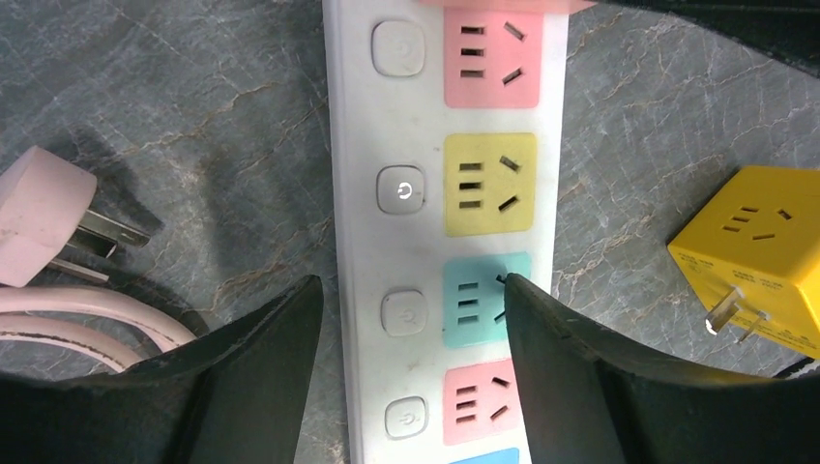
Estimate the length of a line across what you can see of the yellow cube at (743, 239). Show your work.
Real size: about 7.9 cm
Opposite edges: (743, 168), (743, 327)
Size in the image = 327 - 168 = 159 px
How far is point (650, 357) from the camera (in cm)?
7.9
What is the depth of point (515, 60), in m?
0.135
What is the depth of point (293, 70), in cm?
14.3
